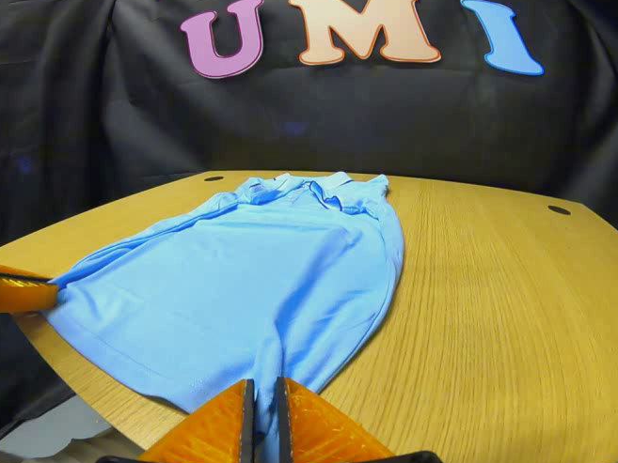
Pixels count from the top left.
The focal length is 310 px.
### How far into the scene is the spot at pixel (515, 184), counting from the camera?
647 mm, roughly.

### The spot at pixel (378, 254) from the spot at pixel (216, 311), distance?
Somewhere around 176 mm.

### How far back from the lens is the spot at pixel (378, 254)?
307 mm from the camera.

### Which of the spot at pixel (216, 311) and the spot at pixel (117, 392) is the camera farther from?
I think the spot at pixel (216, 311).

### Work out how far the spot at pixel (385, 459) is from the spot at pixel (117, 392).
Estimated: 164 mm.

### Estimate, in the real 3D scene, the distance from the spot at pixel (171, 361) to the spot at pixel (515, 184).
Straight line: 842 mm.

